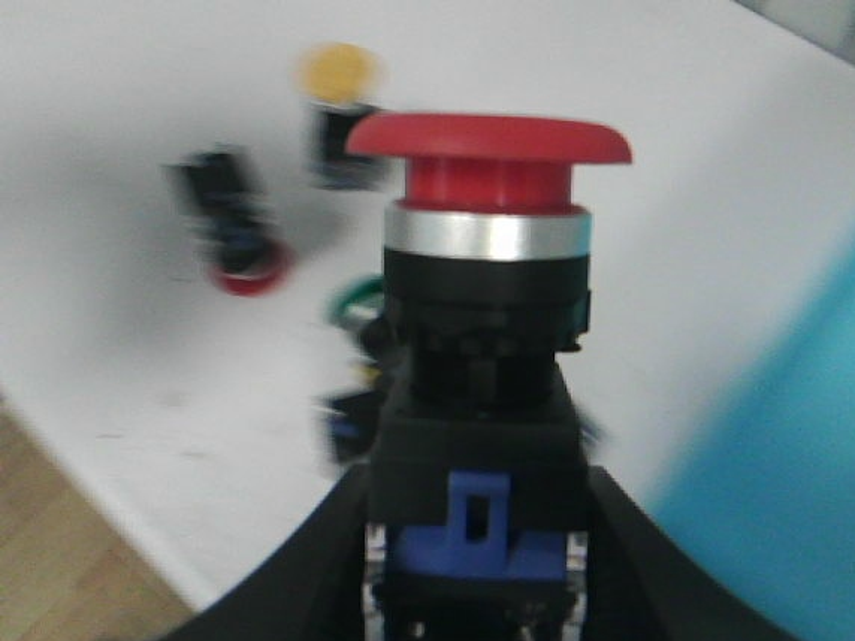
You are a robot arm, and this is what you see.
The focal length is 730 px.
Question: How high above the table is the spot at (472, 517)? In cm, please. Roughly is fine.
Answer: It's 24 cm up.

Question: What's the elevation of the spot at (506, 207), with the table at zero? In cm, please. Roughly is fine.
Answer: It's 26 cm up.

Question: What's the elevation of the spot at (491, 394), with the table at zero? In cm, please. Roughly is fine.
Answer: It's 25 cm up.

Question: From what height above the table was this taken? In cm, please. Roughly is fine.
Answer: The camera is at 33 cm.

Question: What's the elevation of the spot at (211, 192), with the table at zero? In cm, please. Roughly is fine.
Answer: It's 5 cm up.

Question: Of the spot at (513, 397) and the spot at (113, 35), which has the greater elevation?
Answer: It's the spot at (513, 397).

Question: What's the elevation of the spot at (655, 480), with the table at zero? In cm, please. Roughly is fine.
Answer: It's 0 cm up.

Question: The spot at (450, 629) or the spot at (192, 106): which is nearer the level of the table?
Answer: The spot at (192, 106) is lower.

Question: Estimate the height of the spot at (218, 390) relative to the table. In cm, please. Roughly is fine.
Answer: It's 0 cm up.

